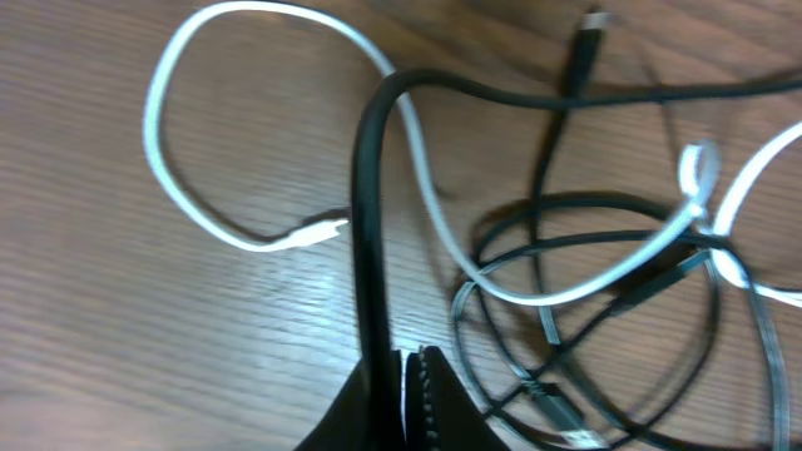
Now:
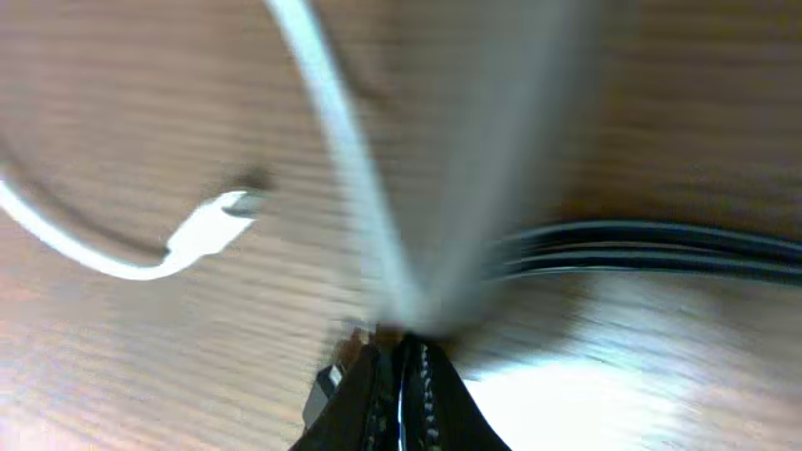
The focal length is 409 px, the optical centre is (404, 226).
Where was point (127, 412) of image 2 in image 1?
[291, 391]
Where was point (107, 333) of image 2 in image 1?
[308, 324]
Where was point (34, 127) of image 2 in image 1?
[325, 179]
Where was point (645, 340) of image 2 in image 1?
[646, 320]
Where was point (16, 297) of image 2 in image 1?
[225, 295]
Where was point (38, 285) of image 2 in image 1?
[257, 285]
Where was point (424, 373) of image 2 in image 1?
on the gripper
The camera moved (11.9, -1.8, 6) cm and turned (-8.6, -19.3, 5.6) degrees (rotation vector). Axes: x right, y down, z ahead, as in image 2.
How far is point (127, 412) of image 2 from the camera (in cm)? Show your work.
Same point in image 1: (291, 391)
Lens distortion: small
With the camera's turn undone = (291, 391) rotated by (8.6, 19.3, -5.6) degrees = (446, 322)
Parallax in x = 446 - 127 = 319 px
Pixels from centre = 446 - 404 = 42 px
Depth = (focal length * move right - pixels from centre * move ahead) / parallax = (409 * 11.9 - 42 * 6) / 319 = (4867.1 - 252) / 319 = 4615.1 / 319 = 14.5 cm
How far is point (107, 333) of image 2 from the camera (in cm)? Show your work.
Same point in image 1: (308, 324)
Lens distortion: small
With the camera's turn undone = (308, 324) rotated by (8.6, 19.3, -5.6) degrees = (455, 261)
Parallax in x = 455 - 107 = 348 px
Pixels from centre = 455 - 404 = 51 px
Depth = (focal length * move right - pixels from centre * move ahead) / parallax = (409 * 11.9 - 51 * 6) / 348 = (4867.1 - 306) / 348 = 4561.1 / 348 = 13.1 cm
